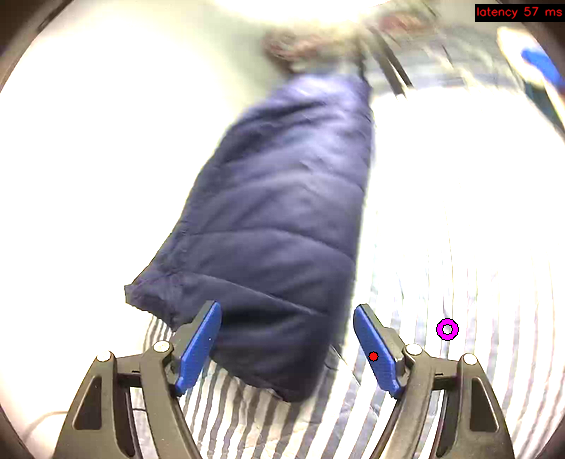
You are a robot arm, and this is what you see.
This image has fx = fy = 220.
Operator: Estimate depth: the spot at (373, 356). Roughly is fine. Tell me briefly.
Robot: The spot at (373, 356) sits about 8 centimeters away.
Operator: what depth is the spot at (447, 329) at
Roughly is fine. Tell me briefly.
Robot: Its depth is about 9 centimeters.
